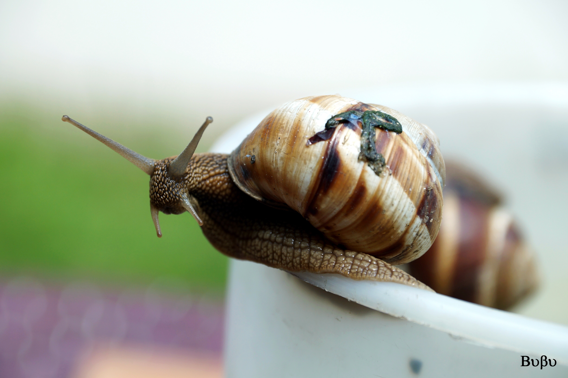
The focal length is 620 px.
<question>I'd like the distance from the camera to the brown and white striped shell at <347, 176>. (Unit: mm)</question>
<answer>93</answer>
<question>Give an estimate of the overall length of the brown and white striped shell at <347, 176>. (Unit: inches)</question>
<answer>1.3</answer>
